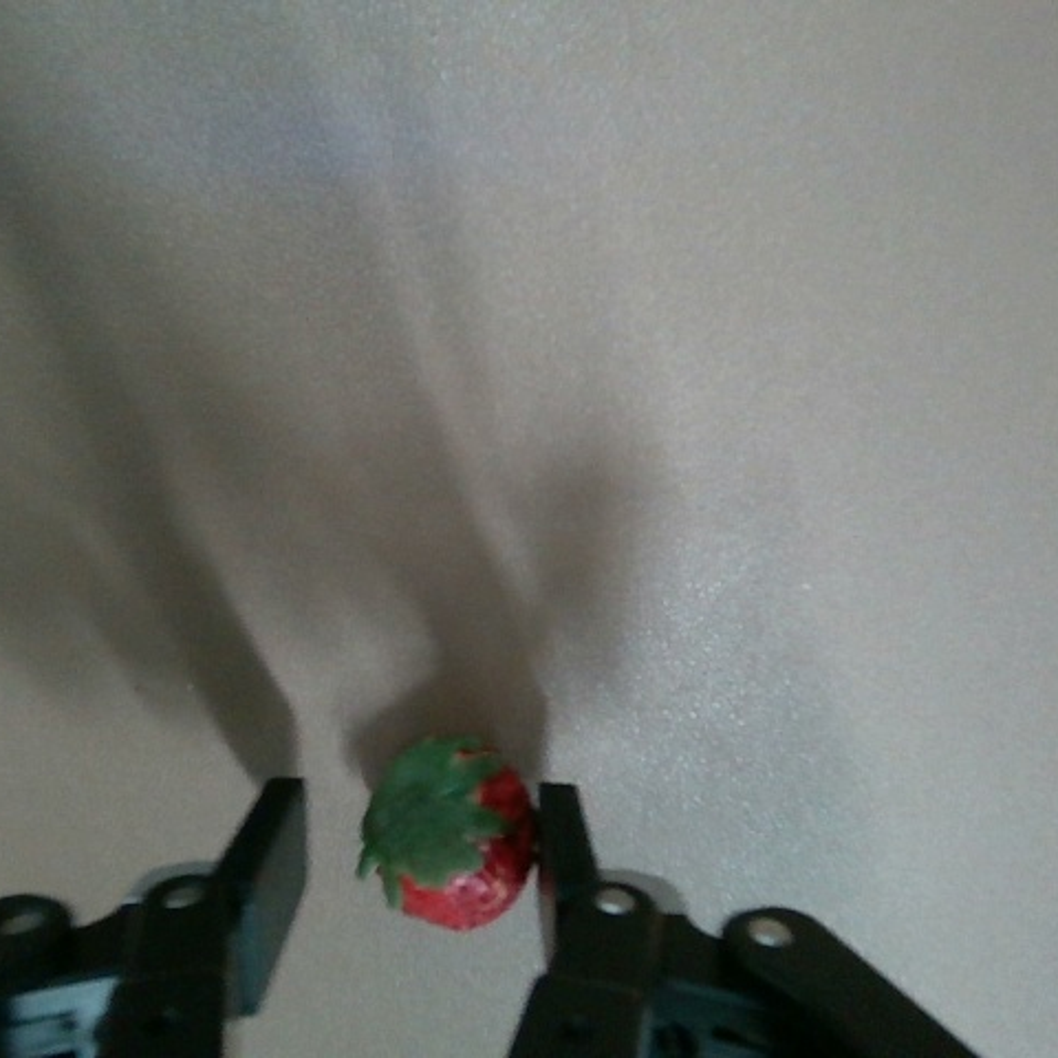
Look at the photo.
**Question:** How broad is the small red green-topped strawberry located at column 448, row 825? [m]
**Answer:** The small red green-topped strawberry located at column 448, row 825 is roughly 0.030 metres across.

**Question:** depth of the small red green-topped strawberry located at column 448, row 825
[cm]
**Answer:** In this image, the depth of the small red green-topped strawberry located at column 448, row 825 is roughly 14.1 centimetres.

